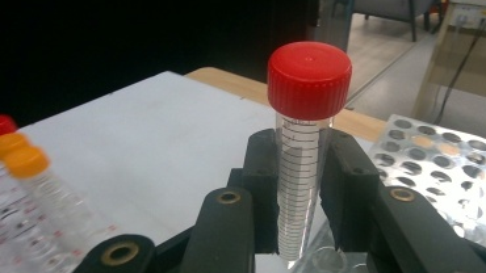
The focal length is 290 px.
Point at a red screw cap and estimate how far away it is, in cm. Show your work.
Pixel: (310, 66)
Edge pixels: (268, 81), (348, 81)
Span in pixels = 348 − 268 = 80 px
True span ≈ 1.7 cm
Depth = focal length × true span ÷ span in pixels = 290 × 1.7 ÷ 80 = 6.2 cm
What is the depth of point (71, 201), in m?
0.172
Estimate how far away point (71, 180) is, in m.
0.333
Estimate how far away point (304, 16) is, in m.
1.361
